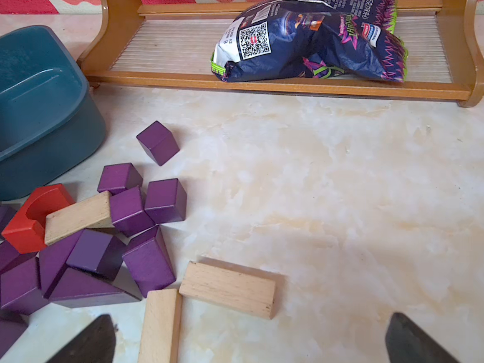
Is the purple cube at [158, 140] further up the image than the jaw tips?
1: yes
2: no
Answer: 1
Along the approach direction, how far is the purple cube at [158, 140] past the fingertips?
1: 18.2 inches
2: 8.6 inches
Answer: 2
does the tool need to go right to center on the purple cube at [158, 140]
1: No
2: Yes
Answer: 1
